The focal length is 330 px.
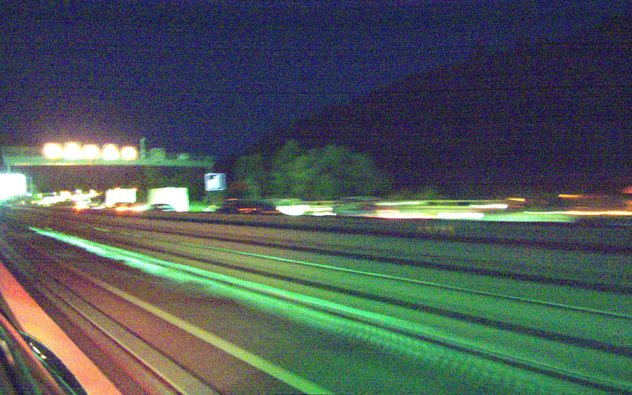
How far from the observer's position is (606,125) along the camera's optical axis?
54.7 m

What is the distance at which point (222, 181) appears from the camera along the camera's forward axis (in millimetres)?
49931

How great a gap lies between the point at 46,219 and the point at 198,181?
167 ft

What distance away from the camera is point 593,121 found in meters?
52.5

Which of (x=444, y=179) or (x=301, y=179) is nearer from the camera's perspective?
(x=301, y=179)

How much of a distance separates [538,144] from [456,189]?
61.3 ft

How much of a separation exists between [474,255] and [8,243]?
14.4 meters

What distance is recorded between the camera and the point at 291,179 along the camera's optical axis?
3944 centimetres

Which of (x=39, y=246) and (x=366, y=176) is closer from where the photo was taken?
(x=39, y=246)

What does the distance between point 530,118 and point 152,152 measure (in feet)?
245

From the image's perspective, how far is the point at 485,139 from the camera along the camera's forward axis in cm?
7817

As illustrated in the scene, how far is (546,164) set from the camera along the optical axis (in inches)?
2376

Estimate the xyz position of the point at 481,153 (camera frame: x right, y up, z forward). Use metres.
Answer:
(37.17, 9.08, 71.85)

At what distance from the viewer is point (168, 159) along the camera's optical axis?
45.2m

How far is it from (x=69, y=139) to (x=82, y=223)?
36802mm

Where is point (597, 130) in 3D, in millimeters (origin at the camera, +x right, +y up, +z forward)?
(45116, 10096, 51704)

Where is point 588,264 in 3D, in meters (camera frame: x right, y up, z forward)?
(1.47, -0.35, 1.74)

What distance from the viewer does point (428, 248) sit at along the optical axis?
2.27 m

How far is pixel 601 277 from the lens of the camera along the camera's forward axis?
5.77 feet

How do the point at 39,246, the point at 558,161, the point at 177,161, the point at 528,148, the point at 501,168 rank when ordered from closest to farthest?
the point at 39,246 → the point at 177,161 → the point at 558,161 → the point at 501,168 → the point at 528,148

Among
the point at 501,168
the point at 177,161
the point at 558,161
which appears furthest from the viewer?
the point at 501,168

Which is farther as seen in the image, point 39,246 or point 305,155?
point 305,155

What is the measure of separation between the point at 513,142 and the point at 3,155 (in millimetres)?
83815
